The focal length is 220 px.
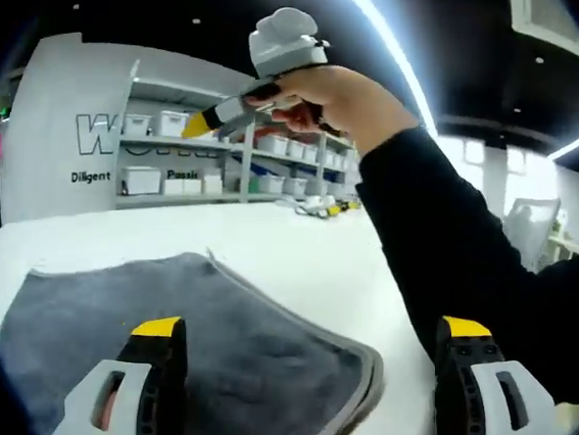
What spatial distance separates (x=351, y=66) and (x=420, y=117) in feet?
7.565

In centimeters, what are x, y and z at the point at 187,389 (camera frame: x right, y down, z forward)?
(-7.6, 11.9, 10.5)

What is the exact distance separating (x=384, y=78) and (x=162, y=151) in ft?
11.200

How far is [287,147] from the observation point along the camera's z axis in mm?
3056

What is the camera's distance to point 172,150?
2337mm

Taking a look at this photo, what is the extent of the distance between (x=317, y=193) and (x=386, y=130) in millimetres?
3674

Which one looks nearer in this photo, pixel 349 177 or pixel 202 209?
pixel 202 209

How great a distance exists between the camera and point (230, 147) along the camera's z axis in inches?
89.38

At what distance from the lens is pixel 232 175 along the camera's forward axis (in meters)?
3.015

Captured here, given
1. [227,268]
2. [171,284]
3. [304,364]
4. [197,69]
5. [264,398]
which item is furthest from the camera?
[197,69]

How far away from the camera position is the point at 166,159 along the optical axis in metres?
2.314

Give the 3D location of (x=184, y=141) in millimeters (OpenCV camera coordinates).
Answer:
(-1028, -736, 1845)

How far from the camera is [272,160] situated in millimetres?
3636

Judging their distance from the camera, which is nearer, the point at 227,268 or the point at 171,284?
the point at 171,284

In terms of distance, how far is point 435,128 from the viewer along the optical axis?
4.057 m

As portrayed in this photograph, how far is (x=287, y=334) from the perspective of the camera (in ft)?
0.607

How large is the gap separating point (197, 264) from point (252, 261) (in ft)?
0.343
